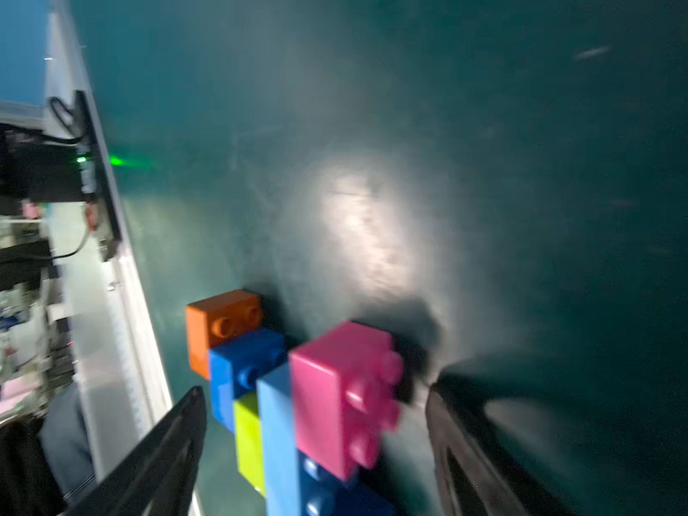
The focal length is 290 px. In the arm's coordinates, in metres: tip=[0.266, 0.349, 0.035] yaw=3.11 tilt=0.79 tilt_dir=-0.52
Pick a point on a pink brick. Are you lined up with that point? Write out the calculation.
Pink brick: pixel (345, 368)
Going straight down, the gripper lands at: (309, 416)
Error right in the image ≈ 0.015 m
Error up in the image ≈ 0.022 m
Image right, in the arm's axes = (cos(yaw), sin(yaw)) = (cos(3.11), sin(3.11)) = (-1.000, 0.032)
Image up, in the arm's axes = (-sin(yaw), cos(yaw)) = (-0.032, -1.000)
Move = error right × image right + error up × image up = 0.015 × (-1.000, 0.032) + 0.022 × (-0.032, -1.000) = (-0.016, -0.022) m
Target = tip + move = (0.266, 0.349) + (-0.016, -0.022) = (0.250, 0.327) m
Distance to move = √((-0.016)² + (-0.022)²) = 0.027 m
Lined up (within 0.02 m)? 0.027 ≥ 0.02, so no
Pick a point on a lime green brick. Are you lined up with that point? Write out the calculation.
Lime green brick: pixel (245, 405)
Going straight down, the gripper lands at: (309, 416)
Error right in the image ≈ -0.032 m
Error up in the image ≈ -0.009 m, ignoring height (the point only appears above the landing spot because of the viewpoint)
Image right, in the arm's axes = (cos(yaw), sin(yaw)) = (cos(3.11), sin(3.11)) = (-1.000, 0.032)
Image up, in the arm's axes = (-sin(yaw), cos(yaw)) = (-0.032, -1.000)
Move = error right × image right + error up × image up = -0.032 × (-1.000, 0.032) + (-0.009) × (-0.032, -1.000) = (0.032, 0.008) m
Target = tip + move = (0.266, 0.349) + (0.032, 0.008) = (0.298, 0.357) m
Distance to move = √(0.032² + 0.008²) = 0.033 m
Lined up (within 0.02 m)? 0.033 ≥ 0.02, so no
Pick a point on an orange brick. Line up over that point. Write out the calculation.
Orange brick: pixel (225, 316)
Going straight down, the gripper lands at: (309, 416)
Error right in the image ≈ -0.058 m
Error up in the image ≈ 0.017 m
Image right, in the arm's axes = (cos(yaw), sin(yaw)) = (cos(3.11), sin(3.11)) = (-1.000, 0.032)
Image up, in the arm's axes = (-sin(yaw), cos(yaw)) = (-0.032, -1.000)
Move = error right × image right + error up × image up = -0.058 × (-1.000, 0.032) + 0.017 × (-0.032, -1.000) = (0.057, -0.019) m
Target = tip + move = (0.266, 0.349) + (0.057, -0.019) = (0.323, 0.330) m
Distance to move = √(0.057² + (-0.019)²) = 0.060 m
Lined up to begin with (within 0.02 m)? 0.060 ≥ 0.02, so no
